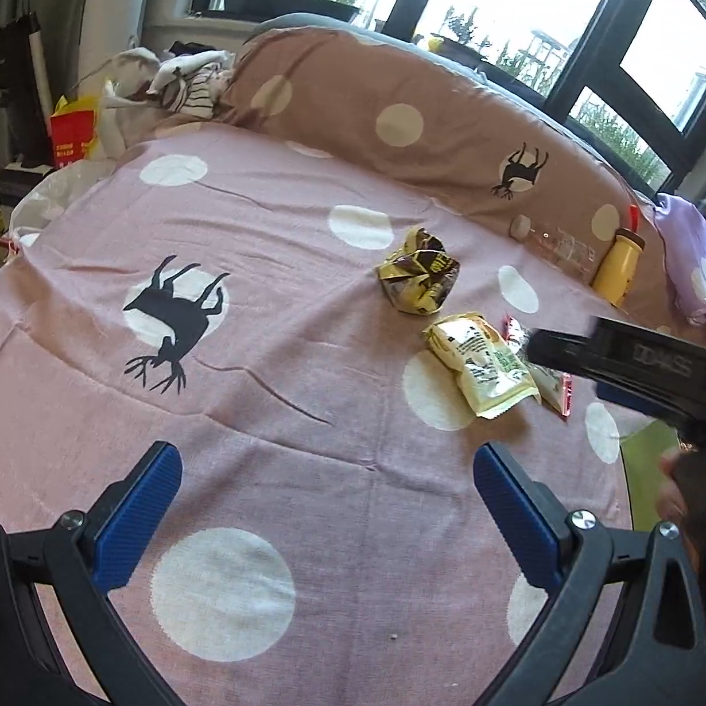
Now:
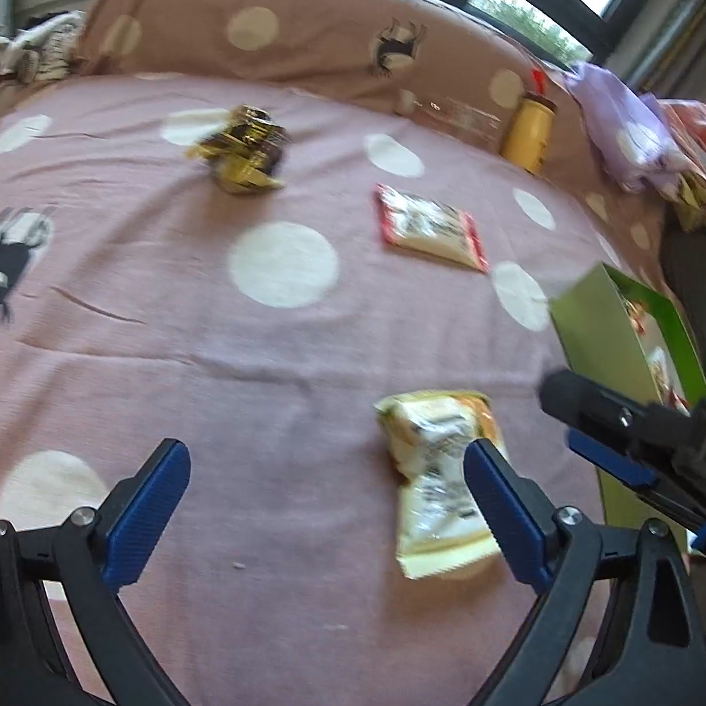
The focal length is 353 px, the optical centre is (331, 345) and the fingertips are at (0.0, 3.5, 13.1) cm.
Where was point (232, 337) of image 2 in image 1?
[407, 452]
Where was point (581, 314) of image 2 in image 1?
[643, 451]
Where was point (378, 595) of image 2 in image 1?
[483, 662]
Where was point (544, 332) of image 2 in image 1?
[615, 465]
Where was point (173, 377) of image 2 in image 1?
[357, 480]
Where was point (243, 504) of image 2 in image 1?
[405, 590]
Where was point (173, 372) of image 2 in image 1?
[357, 475]
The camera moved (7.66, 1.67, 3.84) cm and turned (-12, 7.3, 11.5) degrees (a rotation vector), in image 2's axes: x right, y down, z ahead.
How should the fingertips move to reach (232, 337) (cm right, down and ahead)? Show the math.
Same point in image 1: (407, 452)
Lens distortion: small
Corrected for the turn = (407, 452) rotated by (12, -7.3, -11.5) degrees = (371, 362)
Shift in x = 371 - 232 = 139 px
Pixels from centre = 371 - 331 = 40 px
Depth = (focal length * move right - pixels from centre * move ahead) / shift = (353 * 7.66 - 40 * 3.84) / 139 = (2703.98 - 153.6) / 139 = 2550.38 / 139 = 18.3 cm
Right of the camera ~ -5.3 cm
Down from the camera ~ -0.4 cm
From the fingertips = (right, down, depth) - fingertips = (-5.3, -0.4, 18.3) - (0.0, 3.5, 13.1) = (-5.3, -3.9, 5.2) cm
Between the fingers? no
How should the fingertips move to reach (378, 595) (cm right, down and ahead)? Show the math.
Same point in image 1: (483, 662)
Lens distortion: too large to triangulate
Depth by eye ~ 12.9 cm
Right of the camera ~ 2.1 cm
Down from the camera ~ 11.3 cm
From the fingertips = (right, down, depth) - fingertips = (2.1, 11.3, 12.9) - (0.0, 3.5, 13.1) = (2.1, 7.8, -0.2) cm
Between the fingers? no
